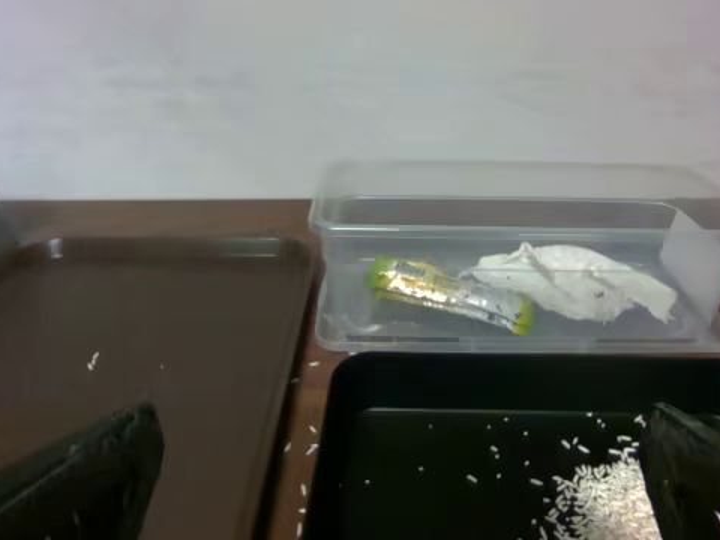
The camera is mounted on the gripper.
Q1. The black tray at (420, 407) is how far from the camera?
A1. 31.6cm.

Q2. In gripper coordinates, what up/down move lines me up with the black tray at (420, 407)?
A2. Down 14.2cm.

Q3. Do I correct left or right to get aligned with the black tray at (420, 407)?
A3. Right.

